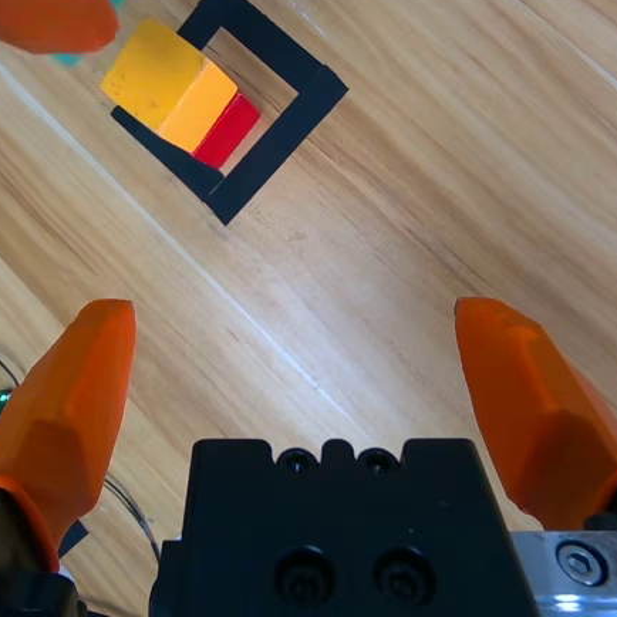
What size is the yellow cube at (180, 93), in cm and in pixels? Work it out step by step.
Physical span ≈ 5.2 cm
Edge pixels: (122, 51), (216, 120)
Span in pixels = √((216 − 122)² + (120 − 51)²) = 117 px
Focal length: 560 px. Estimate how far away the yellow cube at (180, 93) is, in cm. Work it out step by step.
Depth = focal length × physical span ÷ span in pixels = 560 × 5.2 ÷ 117 = 24.9 cm
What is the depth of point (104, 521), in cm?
35.0
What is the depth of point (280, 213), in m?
0.315
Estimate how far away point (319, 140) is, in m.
0.308
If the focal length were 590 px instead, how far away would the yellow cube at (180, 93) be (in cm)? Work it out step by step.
Depth = focal length × physical span ÷ span in pixels = 590 × 5.2 ÷ 117 = 26.2 cm
